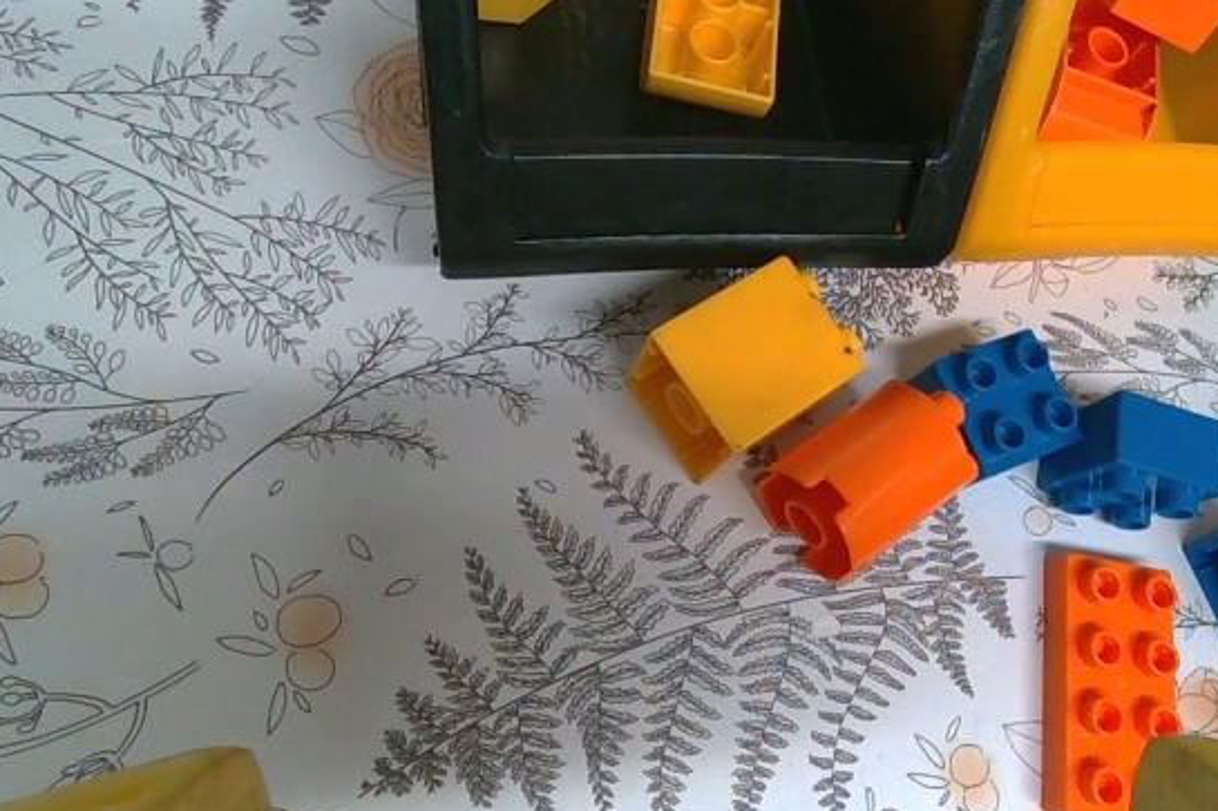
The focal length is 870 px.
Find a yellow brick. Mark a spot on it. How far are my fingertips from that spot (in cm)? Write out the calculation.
Where the fingertips would meet: pixel (699, 782), depth ≈ 9.4 cm
Yellow brick: pixel (743, 363), depth ≈ 18.7 cm
Ahead = object depth − fingertip depth = 18.7 − 9.4 = 9.3 cm
Right of the fingertips ≈ 1.1 cm
Down from the fingertips ≈ -5.6 cm
Straight-line distance = √(ahead² + right² + down²) = √(9.3² + 1.1² + (-5.6)²) = 10.9 cm
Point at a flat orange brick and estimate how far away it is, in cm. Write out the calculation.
Location: (1111, 684)
Edge pixels: (1044, 685), (1176, 685)
Span in pixels = 1176 − 1044 = 132 px
Actual span ≈ 3.4 cm
Distance = focal length × actual span / span in pixels = 870 × 3.4 / 132 = 22.4 cm
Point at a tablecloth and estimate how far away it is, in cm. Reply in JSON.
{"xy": [298, 488], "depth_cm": 18.9}
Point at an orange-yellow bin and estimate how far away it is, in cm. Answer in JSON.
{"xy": [1167, 182], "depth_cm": 21.6}
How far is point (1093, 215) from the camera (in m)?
0.214
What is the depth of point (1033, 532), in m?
0.230
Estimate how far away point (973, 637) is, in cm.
21.8
